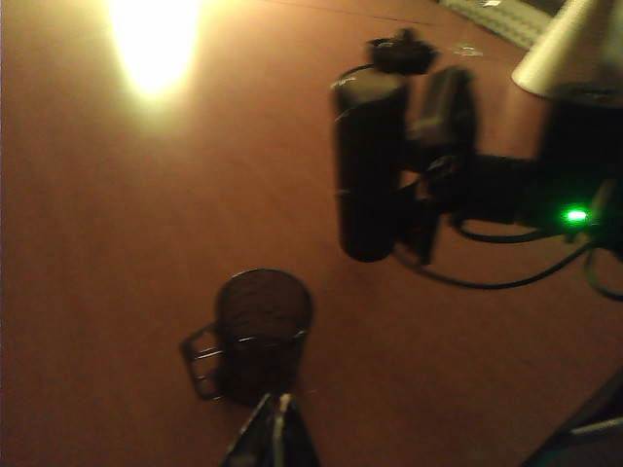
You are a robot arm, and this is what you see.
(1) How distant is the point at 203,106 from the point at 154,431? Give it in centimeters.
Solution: 54.5 centimeters
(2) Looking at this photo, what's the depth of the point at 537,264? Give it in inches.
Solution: 23.0 inches
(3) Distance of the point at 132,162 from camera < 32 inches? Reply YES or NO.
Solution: YES
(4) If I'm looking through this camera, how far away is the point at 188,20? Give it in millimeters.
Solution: 1016 millimeters
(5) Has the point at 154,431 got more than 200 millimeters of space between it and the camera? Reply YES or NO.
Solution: YES
